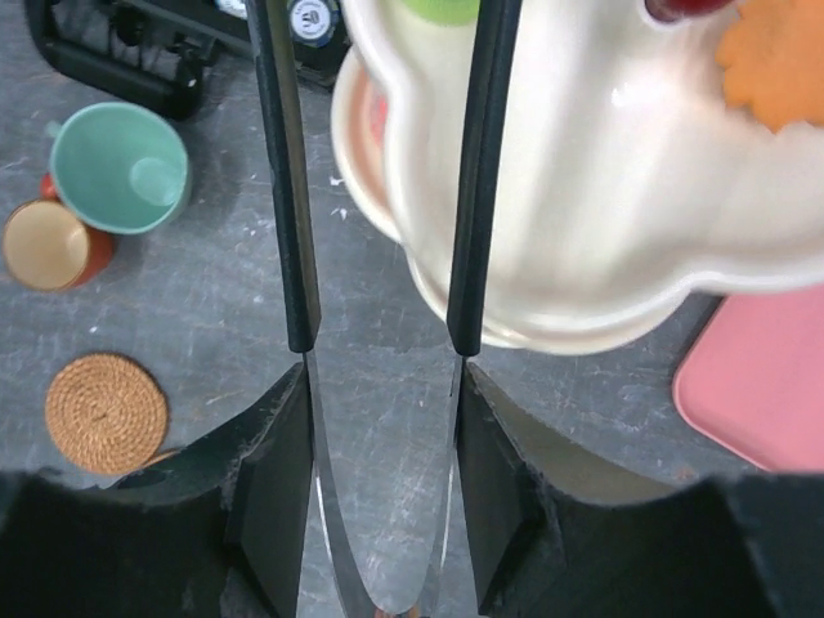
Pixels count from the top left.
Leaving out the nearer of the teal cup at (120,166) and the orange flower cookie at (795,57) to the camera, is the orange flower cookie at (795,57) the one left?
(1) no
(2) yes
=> (1)
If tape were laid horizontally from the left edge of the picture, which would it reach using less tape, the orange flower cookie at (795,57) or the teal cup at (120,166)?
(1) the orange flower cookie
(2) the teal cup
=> (2)
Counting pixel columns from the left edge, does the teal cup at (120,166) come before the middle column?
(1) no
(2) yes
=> (2)
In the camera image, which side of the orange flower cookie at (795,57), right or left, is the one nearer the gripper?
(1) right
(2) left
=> (2)
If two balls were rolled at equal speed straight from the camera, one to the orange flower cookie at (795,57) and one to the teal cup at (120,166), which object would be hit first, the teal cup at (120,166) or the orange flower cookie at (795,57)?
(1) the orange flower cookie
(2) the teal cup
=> (1)
